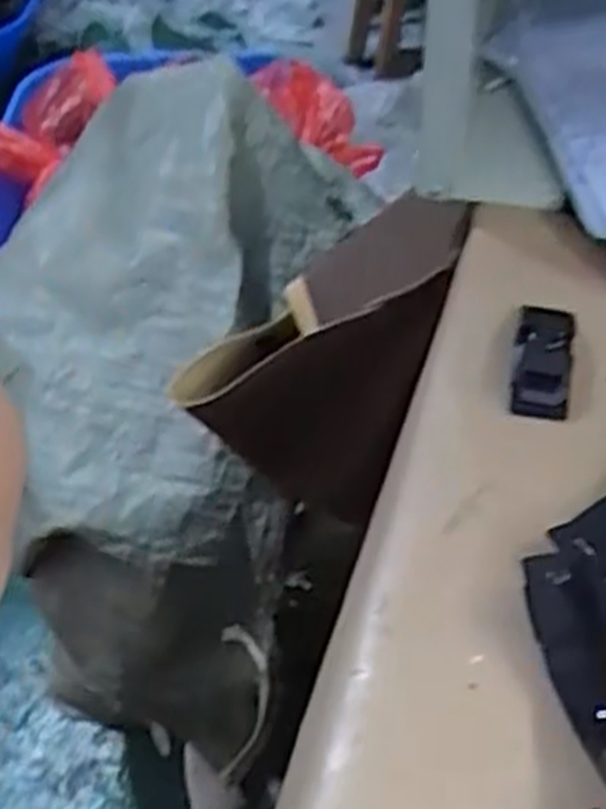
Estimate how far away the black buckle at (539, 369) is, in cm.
45.2
